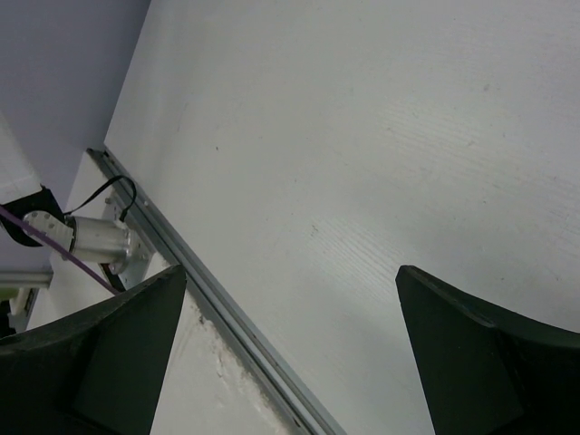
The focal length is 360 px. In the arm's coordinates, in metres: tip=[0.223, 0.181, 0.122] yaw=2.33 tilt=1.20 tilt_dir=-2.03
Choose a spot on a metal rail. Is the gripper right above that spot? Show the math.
Metal rail: pixel (293, 399)
Spot straight below the gripper: (419, 285)
Offset right in the image ≈ -0.120 m
Offset up in the image ≈ -0.092 m
Image right, in the arm's axes = (cos(yaw), sin(yaw)) = (cos(2.33), sin(2.33)) = (-0.688, 0.725)
Image up, in the arm's axes = (-sin(yaw), cos(yaw)) = (-0.725, -0.688)
Move = offset right × image right + offset up × image up = -0.120 × (-0.688, 0.725) + (-0.092) × (-0.725, -0.688) = (0.149, -0.024) m
Goal = tip + move = (0.223, 0.181) + (0.149, -0.024) = (0.372, 0.157) m
Distance to move = √(0.149² + (-0.024)²) = 0.151 m
Lined up (within 0.02 m)? 0.151 ≥ 0.02, so no
